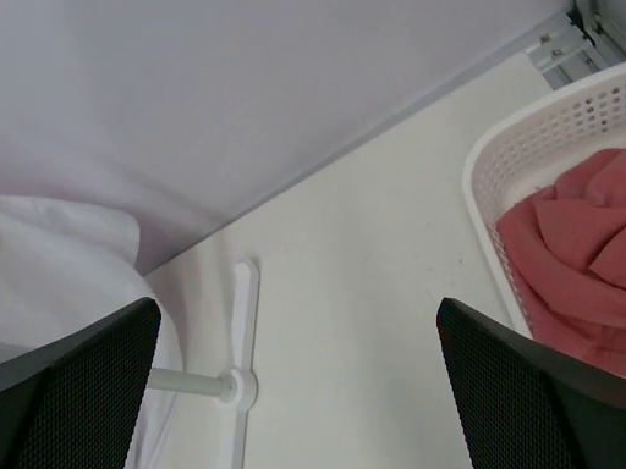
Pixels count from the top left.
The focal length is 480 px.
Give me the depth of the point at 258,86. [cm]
It's roughly 60.5 centimeters from the lens.
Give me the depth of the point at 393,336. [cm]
It's roughly 56.2 centimeters from the lens.
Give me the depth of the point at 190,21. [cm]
It's roughly 51.5 centimeters from the lens.
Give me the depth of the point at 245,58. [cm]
It's roughly 56.7 centimeters from the lens.
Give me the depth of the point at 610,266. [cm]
It's roughly 38.1 centimeters from the lens.
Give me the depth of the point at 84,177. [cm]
It's roughly 66.4 centimeters from the lens.
